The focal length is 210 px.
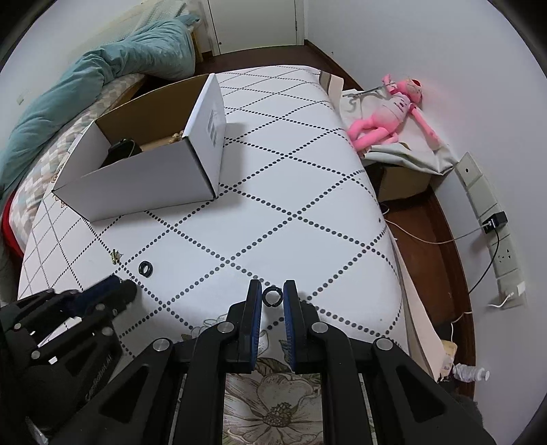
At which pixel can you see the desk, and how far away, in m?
(307, 191), 0.175 m

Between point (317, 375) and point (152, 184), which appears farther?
point (152, 184)

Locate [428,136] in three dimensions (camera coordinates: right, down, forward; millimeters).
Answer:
(481, -274, 486)

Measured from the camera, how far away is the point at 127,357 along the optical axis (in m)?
0.115

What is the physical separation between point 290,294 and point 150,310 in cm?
11.6

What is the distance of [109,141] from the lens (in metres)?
0.210

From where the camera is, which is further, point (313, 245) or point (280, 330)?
point (313, 245)

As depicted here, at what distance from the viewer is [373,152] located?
456 millimetres

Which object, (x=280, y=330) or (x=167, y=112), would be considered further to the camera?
(x=167, y=112)

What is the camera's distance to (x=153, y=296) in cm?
14.1

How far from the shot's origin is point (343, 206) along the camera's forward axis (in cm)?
16.5

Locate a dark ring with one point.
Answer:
(271, 296)

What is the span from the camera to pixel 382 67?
644 millimetres

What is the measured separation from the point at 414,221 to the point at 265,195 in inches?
25.77

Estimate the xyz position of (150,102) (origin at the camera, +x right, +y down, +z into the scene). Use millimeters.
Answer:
(-140, -140, 184)

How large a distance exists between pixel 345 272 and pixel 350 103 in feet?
2.251

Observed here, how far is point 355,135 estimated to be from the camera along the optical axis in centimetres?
52.6

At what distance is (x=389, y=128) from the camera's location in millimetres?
560
